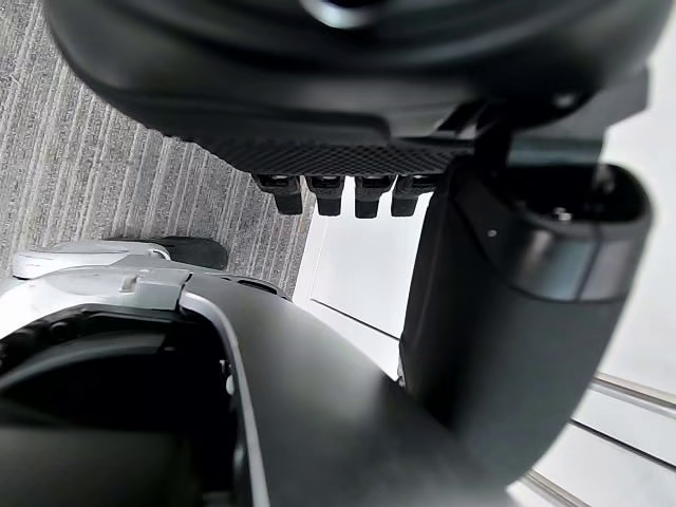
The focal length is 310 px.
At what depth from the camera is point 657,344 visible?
157 millimetres

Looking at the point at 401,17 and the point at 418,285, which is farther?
the point at 418,285

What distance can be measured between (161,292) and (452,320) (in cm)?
7.8

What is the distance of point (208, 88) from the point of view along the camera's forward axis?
46 millimetres

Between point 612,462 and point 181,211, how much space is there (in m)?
0.616

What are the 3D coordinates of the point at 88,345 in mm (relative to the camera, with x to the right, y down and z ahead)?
(-61, 17, 71)

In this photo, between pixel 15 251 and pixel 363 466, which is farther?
pixel 15 251

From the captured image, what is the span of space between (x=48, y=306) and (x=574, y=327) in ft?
0.421

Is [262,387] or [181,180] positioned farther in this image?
[181,180]

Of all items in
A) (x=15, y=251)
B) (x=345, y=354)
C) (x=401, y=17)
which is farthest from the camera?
(x=15, y=251)

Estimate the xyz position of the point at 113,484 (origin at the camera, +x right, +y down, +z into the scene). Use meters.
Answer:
(-0.031, 0.027, 0.039)

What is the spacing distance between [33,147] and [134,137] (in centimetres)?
13.3

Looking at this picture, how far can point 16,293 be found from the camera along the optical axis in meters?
0.093

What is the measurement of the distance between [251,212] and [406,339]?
0.587 metres

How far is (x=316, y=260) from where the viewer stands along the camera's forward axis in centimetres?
59.0

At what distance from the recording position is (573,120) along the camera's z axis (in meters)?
0.050

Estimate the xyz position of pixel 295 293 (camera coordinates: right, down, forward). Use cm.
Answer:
(-12.8, 4.8, 65.5)

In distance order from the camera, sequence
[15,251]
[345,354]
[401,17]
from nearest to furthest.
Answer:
[401,17], [345,354], [15,251]

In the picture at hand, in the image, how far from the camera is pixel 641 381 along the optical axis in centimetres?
15.9

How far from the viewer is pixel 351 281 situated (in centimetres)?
45.3

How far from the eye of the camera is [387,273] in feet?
1.247

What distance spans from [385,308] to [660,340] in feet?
0.790

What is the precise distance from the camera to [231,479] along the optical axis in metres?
0.041
